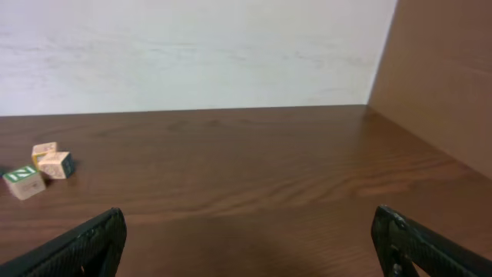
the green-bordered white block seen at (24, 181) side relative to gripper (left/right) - left
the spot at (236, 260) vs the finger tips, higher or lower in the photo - lower
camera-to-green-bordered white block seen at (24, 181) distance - 32 cm
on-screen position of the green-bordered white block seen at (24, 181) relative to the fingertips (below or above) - above
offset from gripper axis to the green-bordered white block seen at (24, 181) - 29 cm to the left and 11 cm down
